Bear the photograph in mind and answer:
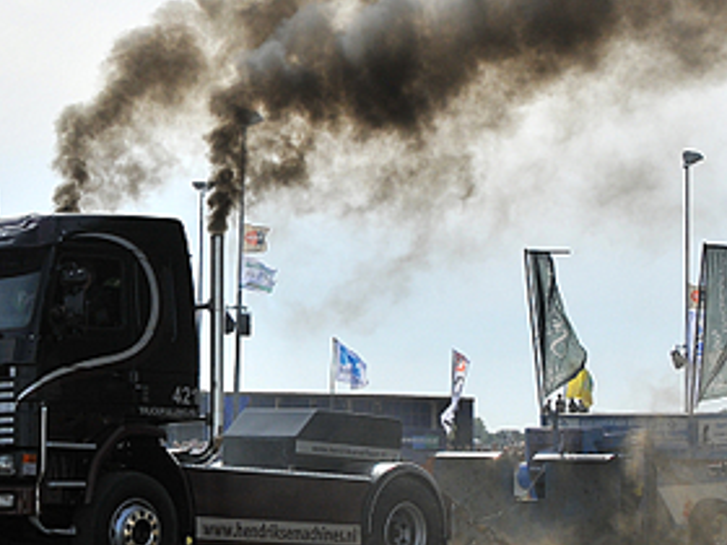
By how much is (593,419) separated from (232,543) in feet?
21.0

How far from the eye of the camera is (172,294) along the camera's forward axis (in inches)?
575

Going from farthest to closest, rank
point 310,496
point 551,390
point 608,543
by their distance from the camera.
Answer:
point 551,390, point 608,543, point 310,496

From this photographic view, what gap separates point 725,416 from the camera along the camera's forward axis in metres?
20.4

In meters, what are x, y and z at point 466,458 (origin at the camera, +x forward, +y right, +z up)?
(20.12, 1.30, -2.38)

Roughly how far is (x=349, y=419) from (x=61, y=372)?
159 inches

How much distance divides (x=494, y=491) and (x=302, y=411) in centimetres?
435

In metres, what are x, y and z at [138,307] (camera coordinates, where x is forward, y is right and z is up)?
(14.30, -2.09, -0.33)

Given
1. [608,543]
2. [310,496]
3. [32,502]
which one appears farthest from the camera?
[608,543]

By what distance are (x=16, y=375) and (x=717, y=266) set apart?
19.3 meters

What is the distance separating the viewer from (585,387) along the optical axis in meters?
36.4

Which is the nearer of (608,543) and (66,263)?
(66,263)

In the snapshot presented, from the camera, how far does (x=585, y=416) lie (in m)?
20.0

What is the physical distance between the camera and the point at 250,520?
1521 cm

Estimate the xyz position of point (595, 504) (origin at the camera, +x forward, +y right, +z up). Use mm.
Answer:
(19103, 2779, -2806)

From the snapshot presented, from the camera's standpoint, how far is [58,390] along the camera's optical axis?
44.4ft

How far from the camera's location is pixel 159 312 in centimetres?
1444

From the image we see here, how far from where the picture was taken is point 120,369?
553 inches

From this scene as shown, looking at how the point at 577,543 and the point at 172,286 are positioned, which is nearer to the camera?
the point at 172,286

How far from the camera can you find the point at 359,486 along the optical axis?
16382mm

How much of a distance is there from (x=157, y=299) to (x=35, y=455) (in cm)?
198

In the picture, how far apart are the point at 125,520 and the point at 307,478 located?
2407mm

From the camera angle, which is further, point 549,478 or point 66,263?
point 549,478
